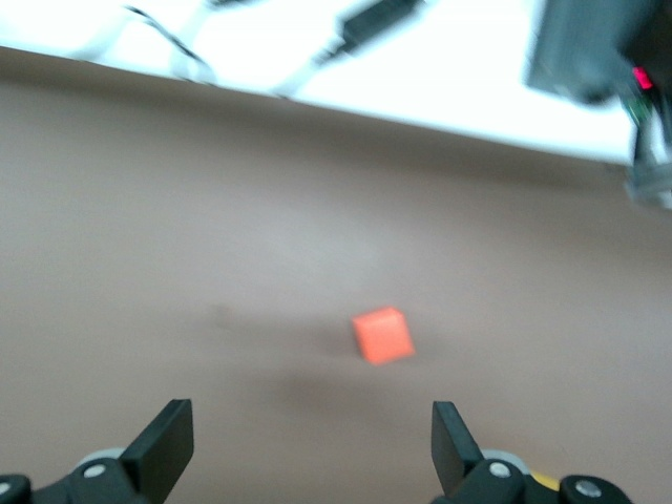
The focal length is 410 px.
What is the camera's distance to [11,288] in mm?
482

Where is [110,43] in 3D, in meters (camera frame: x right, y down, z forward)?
(-0.280, -0.261, 0.493)

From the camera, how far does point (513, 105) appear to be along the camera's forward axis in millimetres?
516

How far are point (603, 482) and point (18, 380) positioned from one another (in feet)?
1.935

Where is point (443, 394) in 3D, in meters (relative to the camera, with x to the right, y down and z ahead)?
(0.129, 0.170, 0.500)

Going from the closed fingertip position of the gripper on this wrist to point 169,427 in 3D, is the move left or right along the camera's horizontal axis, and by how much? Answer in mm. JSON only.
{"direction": "left", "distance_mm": 44}

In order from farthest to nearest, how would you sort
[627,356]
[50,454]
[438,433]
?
[627,356] > [50,454] > [438,433]

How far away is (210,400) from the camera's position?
486 millimetres

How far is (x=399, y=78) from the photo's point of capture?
510 millimetres

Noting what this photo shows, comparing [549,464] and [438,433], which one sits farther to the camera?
[549,464]

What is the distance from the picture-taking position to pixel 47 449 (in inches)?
18.62

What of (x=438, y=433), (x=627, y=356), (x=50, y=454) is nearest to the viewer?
(x=438, y=433)

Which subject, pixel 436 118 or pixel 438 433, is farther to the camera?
pixel 436 118

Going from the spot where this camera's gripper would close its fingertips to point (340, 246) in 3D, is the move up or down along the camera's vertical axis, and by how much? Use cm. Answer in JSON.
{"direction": "up", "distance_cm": 7.5}

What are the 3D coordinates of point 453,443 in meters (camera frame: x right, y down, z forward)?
(0.034, 0.055, 0.120)

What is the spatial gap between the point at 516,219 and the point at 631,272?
0.545 ft

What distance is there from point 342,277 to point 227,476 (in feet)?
0.898

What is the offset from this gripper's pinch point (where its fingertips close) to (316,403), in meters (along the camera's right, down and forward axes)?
(-0.017, 0.116, 0.328)

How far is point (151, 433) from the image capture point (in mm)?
124

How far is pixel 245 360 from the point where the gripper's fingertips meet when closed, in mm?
348

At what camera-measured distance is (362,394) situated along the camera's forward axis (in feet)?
1.625

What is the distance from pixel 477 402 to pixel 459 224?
8.77 inches

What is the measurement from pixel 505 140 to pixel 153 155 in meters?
0.445

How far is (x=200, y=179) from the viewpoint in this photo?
0.501 meters

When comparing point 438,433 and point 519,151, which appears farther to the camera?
point 519,151

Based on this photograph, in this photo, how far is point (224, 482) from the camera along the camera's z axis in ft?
1.576

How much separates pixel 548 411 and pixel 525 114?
0.375 metres
